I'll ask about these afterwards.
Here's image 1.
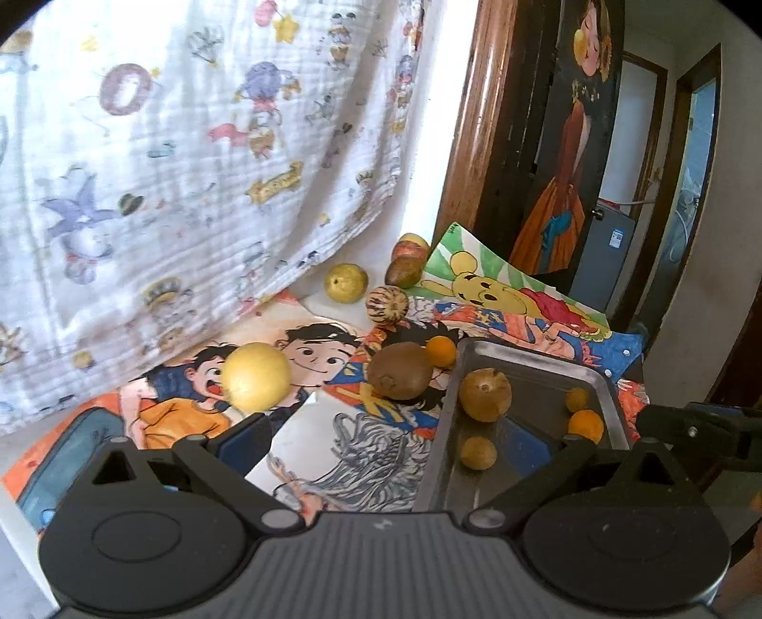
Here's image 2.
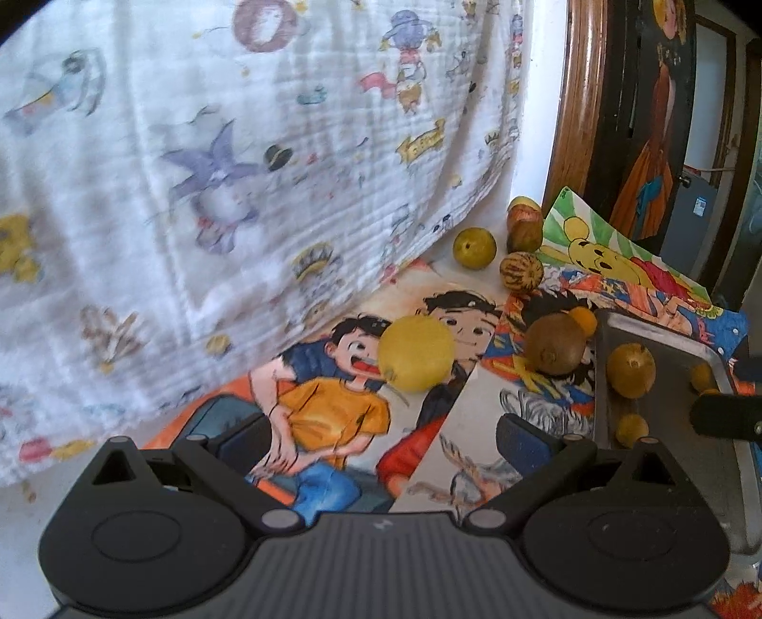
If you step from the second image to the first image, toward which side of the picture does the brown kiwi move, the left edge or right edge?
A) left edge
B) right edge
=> A)
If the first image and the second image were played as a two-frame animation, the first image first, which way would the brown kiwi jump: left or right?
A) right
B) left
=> A)
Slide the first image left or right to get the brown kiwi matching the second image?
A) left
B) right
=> B)
